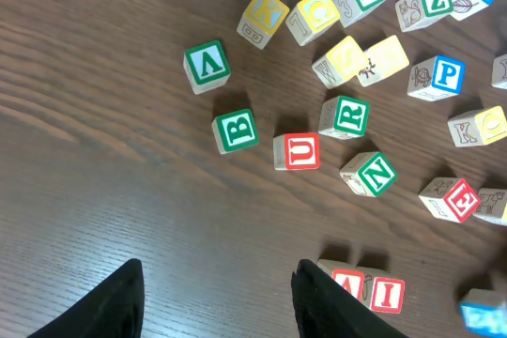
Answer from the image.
Scrolling through this picture from its upper end, which of the wooden cube at x=369, y=175 or the block at x=436, y=80 do you come across first?
Answer:
the block
To approach the wooden cube at x=369, y=175 from its side facing away from the gripper, should you come in from the right or left, in the camera's view?
Answer:
right
If a scanner read this picture from top to bottom, which of the block at x=436, y=80 or the wooden cube at x=369, y=175 would get scanned last?
Answer:
the wooden cube
